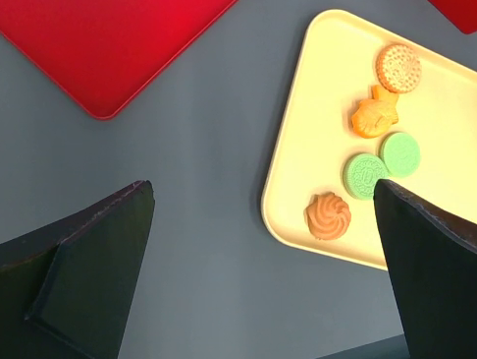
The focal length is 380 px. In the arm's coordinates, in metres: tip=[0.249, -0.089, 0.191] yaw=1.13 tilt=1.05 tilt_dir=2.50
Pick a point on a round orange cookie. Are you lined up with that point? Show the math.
Round orange cookie: at (397, 66)
Going straight down, the gripper lands at: (196, 194)
Offset right in the picture ~ 0.190 m
Offset up in the picture ~ 0.124 m
Picture right, in the arm's axes = (cos(yaw), sin(yaw)) = (cos(1.13), sin(1.13)) = (0.427, 0.904)
Picture up, in the arm's axes = (-sin(yaw), cos(yaw)) = (-0.904, 0.427)
Move = offset right * picture right + offset up * picture up = 0.190 * (0.427, 0.904) + 0.124 * (-0.904, 0.427) = (-0.031, 0.225) m
New position = tip + move = (0.249, -0.089) + (-0.031, 0.225) = (0.218, 0.136) m
Distance to move = sqrt((-0.031)**2 + 0.225**2) = 0.227 m
Lined up (within 0.02 m)? 0.227 >= 0.02, so no
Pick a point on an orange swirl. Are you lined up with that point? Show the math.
Orange swirl: at (328, 212)
Going straight down, the gripper lands at: (196, 194)
Offset right in the picture ~ 0.114 m
Offset up in the picture ~ -0.016 m
Picture right, in the arm's axes = (cos(yaw), sin(yaw)) = (cos(1.13), sin(1.13)) = (0.427, 0.904)
Picture up, in the arm's axes = (-sin(yaw), cos(yaw)) = (-0.904, 0.427)
Move = offset right * picture right + offset up * picture up = 0.114 * (0.427, 0.904) + (-0.016) * (-0.904, 0.427) = (0.063, 0.096) m
New position = tip + move = (0.249, -0.089) + (0.063, 0.096) = (0.312, 0.007) m
Distance to move = sqrt(0.063**2 + 0.096**2) = 0.115 m
Lined up (within 0.02 m)? 0.115 >= 0.02, so no
